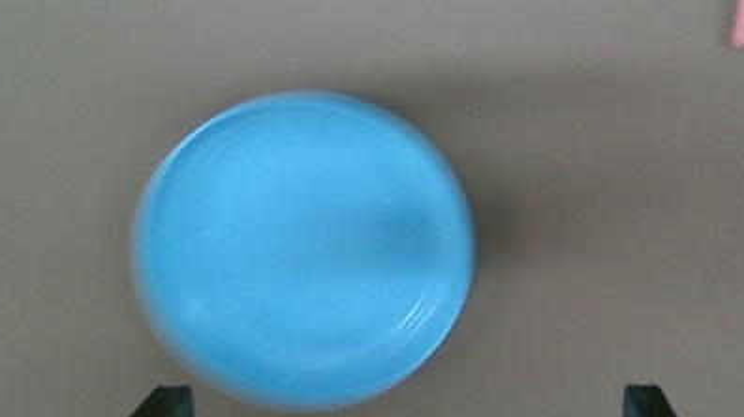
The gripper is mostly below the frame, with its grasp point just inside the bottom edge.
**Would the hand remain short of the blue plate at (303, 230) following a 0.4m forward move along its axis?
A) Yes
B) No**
B

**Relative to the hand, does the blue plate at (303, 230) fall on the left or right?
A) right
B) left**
B

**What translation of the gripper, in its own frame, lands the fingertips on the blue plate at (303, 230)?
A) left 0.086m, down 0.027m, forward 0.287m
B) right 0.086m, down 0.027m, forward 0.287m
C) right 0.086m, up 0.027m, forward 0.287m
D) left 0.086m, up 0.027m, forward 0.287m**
A

